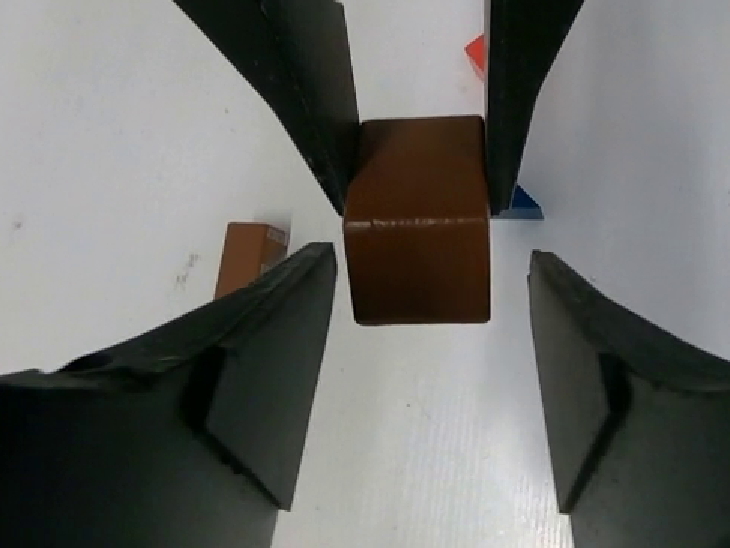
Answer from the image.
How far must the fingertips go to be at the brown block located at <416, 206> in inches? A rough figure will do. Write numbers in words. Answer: one inch
